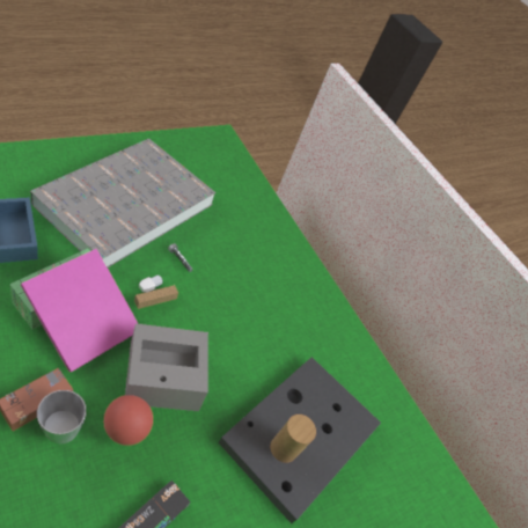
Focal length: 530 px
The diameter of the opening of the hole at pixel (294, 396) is 0.022 m.
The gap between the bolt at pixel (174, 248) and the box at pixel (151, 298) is 0.043 m.
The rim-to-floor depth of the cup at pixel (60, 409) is 0.042 m.
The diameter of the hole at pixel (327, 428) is 0.015 m.
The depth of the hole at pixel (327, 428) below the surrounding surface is 0.016 m.
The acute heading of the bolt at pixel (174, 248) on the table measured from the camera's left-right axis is 50°.
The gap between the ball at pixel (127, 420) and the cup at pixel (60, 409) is 0.023 m.
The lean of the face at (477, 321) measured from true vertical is 0°.
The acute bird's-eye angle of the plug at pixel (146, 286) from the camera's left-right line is 42°.
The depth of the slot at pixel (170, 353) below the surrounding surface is 0.023 m.
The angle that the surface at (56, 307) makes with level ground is 28°.
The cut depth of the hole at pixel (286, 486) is 0.018 m.
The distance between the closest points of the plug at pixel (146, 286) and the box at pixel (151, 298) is 0.009 m.
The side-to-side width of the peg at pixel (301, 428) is 0.034 m.
